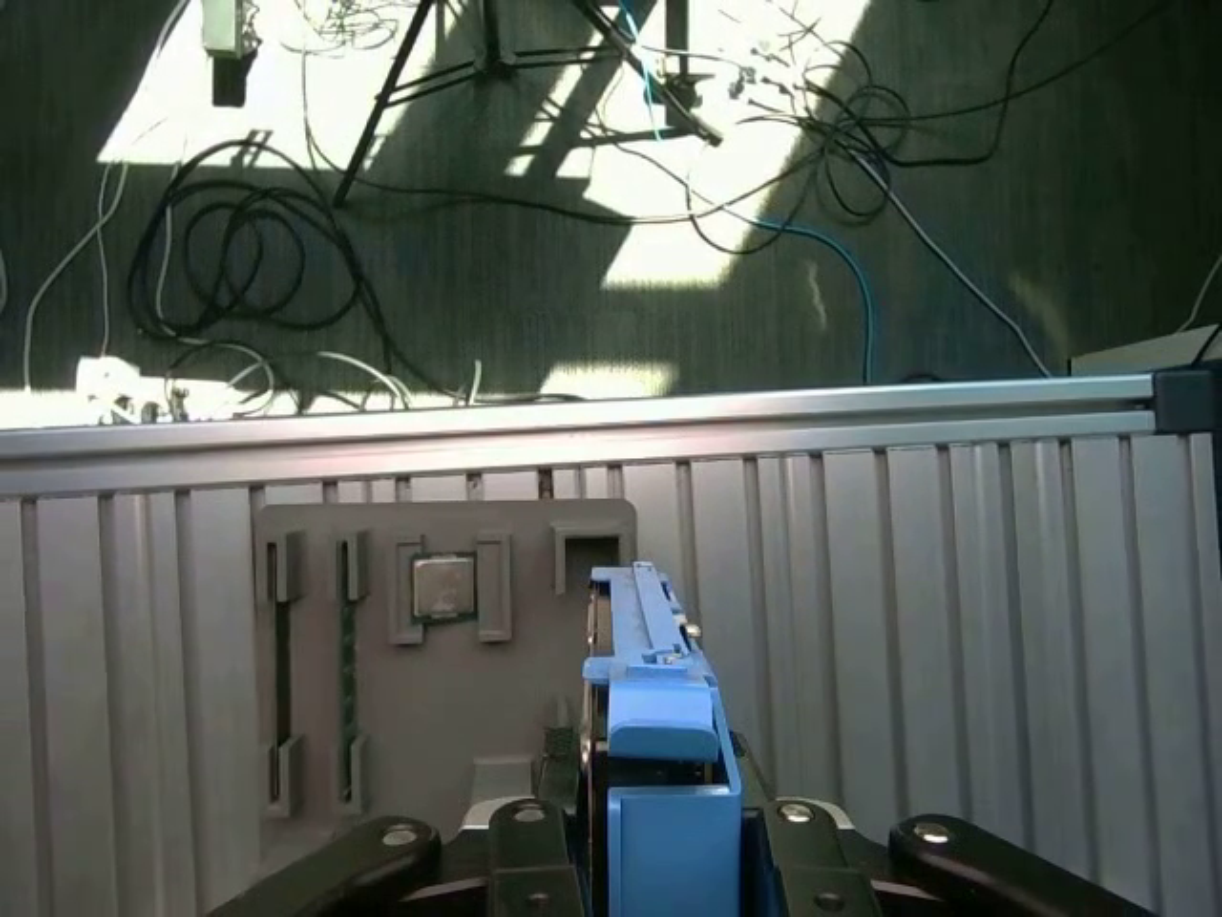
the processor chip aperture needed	3.3 cm.
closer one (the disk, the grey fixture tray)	The disk.
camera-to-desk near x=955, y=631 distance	45.3 cm.
